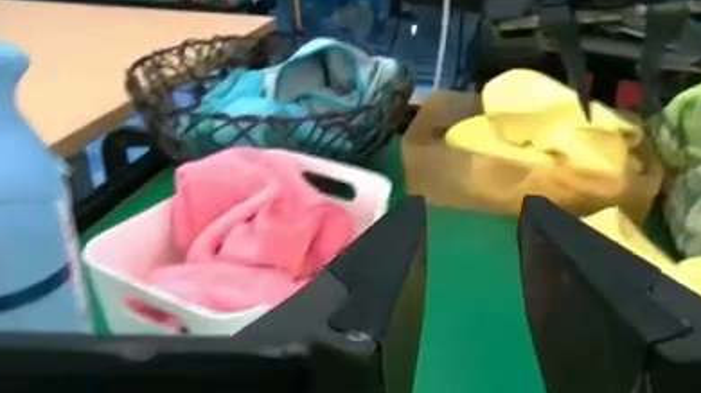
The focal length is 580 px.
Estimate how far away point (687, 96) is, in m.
0.531
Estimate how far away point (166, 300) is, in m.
0.327
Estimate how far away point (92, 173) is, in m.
0.614
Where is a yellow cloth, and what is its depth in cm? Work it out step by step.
Location: (556, 157)
Opposite edges: (479, 117), (621, 191)
Size in the image = √((621 − 479)² + (191 − 117)²) = 160 px
Real size ≈ 16.2 cm
Depth = focal length × real size ÷ size in the image = 580 × 16.2 ÷ 160 = 58.7 cm
